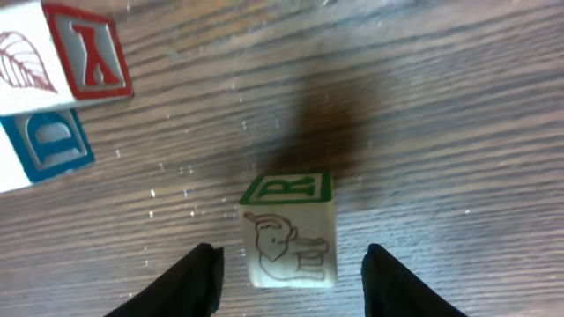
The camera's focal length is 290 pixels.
### In this wrist-cam shot, is the pale wooden cube located at column 46, row 150 on the left or the right side of the fingers?
left

### Which gripper-frame move puts the fingers right at the block located at column 286, row 203? I need it in centimeters. A rough figure will do.
right by 0 cm, up by 2 cm, back by 0 cm

### up/down in my cam frame to face the pale wooden cube located at column 46, row 150
up

### Advance the TCP 4.2 cm along its approach direction: would it remain short of the pale wooden cube located at column 46, row 150?
no

